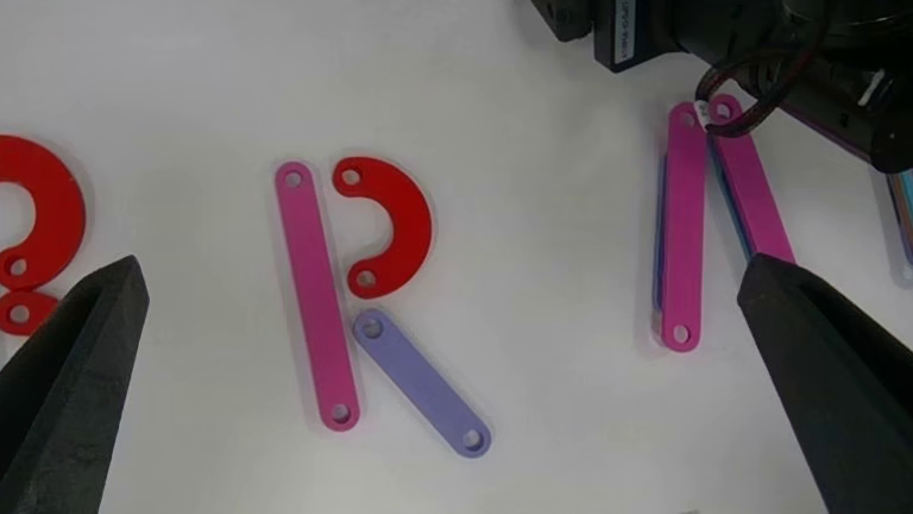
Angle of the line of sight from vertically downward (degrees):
18 deg
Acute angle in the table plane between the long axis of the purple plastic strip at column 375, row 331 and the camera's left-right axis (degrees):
47 deg
